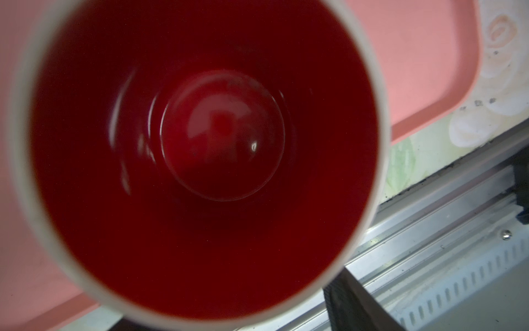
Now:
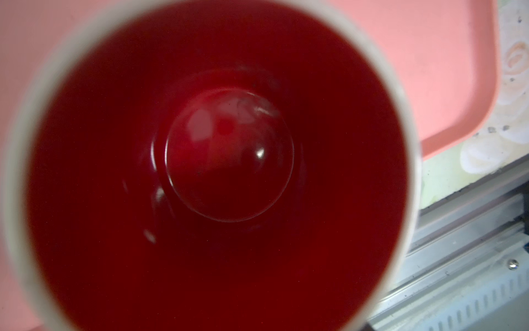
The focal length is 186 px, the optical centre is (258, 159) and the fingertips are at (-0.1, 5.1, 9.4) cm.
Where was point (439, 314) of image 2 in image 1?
[436, 286]
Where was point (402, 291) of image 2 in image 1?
[399, 266]
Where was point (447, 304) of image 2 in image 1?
[444, 276]
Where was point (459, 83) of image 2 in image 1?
[443, 58]
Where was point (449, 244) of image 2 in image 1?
[443, 218]
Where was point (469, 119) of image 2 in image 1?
[454, 93]
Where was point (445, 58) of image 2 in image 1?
[428, 34]
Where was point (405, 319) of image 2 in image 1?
[403, 293]
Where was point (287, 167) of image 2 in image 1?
[279, 148]
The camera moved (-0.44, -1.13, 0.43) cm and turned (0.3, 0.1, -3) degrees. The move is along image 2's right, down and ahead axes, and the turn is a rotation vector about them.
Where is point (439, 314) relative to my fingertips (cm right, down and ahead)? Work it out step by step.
Match in image 1: (436, 286)
Lens distortion: small, but non-square pixels can throw off triangulation
Estimated depth: about 17.8 cm
Right of the camera: about 17.4 cm
Down from the camera: about 13.8 cm
Offset = (right, down, depth) - fingertips = (17.4, 13.8, 17.8) - (-0.1, 5.1, 9.4) = (17.5, 8.7, 8.4) cm
Between the fingers? no
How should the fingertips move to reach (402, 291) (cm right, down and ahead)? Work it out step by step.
Match in image 1: (399, 266)
Lens distortion: small, but non-square pixels can throw off triangulation
Estimated depth: about 16.9 cm
Right of the camera: about 13.2 cm
Down from the camera: about 11.2 cm
Offset = (right, down, depth) - fingertips = (13.2, 11.2, 16.9) - (-0.1, 5.1, 9.4) = (13.3, 6.1, 7.5) cm
Between the fingers? no
